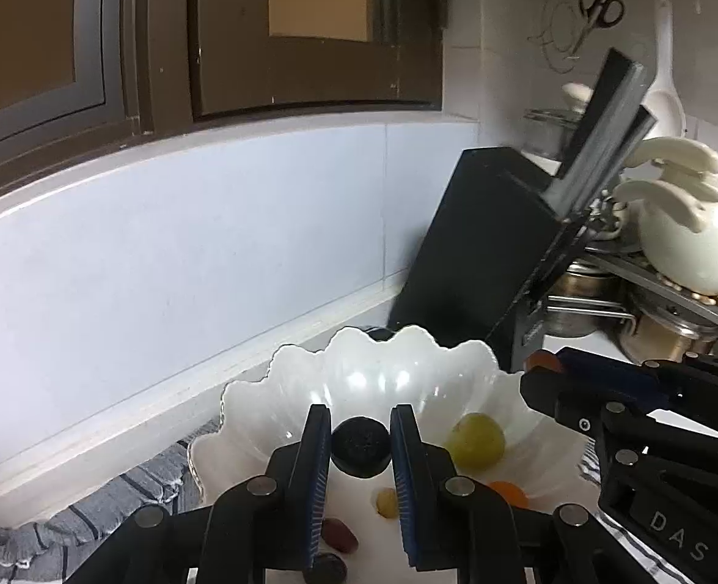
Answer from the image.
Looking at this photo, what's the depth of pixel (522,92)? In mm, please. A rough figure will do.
483

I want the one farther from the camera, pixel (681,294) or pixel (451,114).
pixel (451,114)

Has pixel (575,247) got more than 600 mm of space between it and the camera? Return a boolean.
false

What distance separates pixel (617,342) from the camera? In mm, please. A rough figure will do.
429

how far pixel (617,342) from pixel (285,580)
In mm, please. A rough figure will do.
490

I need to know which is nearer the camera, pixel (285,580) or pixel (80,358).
pixel (285,580)

